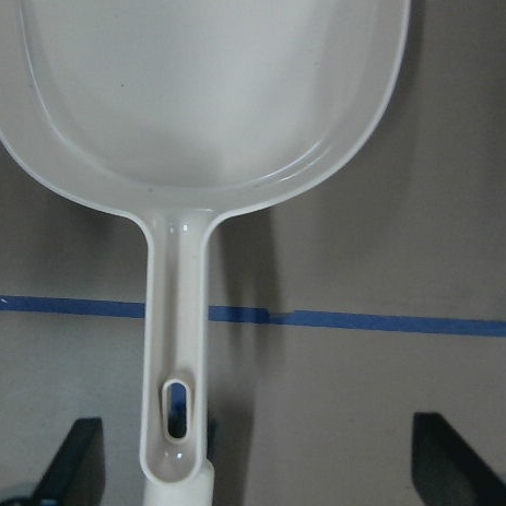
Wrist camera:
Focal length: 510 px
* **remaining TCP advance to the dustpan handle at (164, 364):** 0.072 meters
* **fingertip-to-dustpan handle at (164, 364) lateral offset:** 0.037 meters to the left
